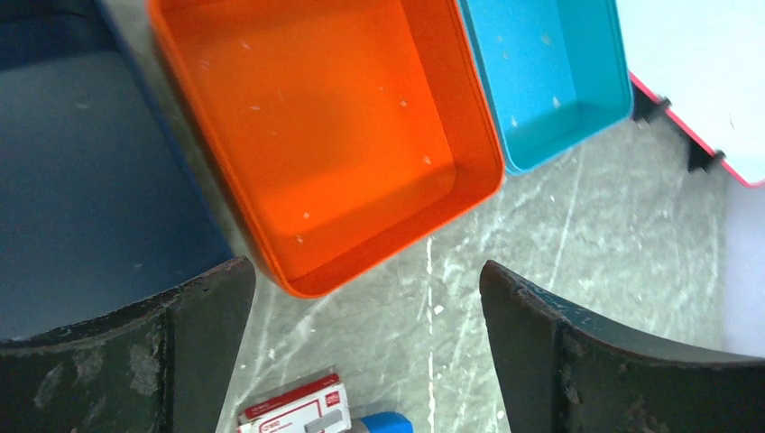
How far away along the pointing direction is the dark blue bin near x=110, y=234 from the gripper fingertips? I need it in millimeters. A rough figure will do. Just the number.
50
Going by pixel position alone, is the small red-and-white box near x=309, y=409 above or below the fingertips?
below
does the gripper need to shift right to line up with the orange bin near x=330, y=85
no
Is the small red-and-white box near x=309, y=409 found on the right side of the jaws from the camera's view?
no
